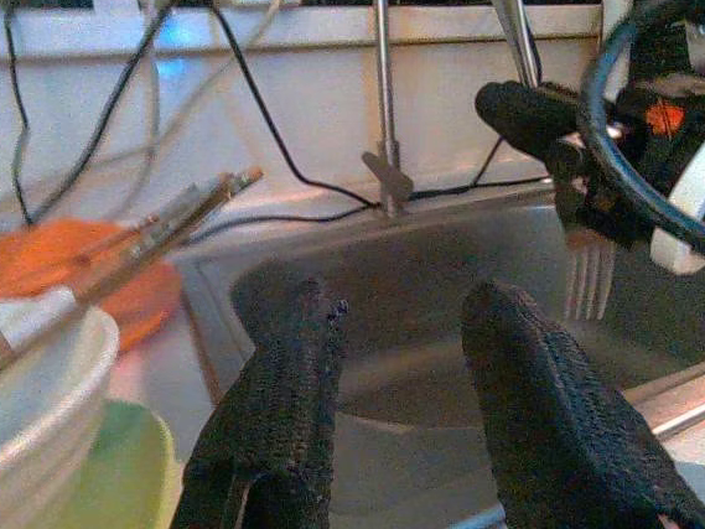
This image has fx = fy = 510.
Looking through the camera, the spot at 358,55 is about 58 cm away.
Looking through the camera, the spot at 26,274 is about 37 cm away.
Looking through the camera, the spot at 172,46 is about 49 cm away.
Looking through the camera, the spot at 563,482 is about 6 cm away.
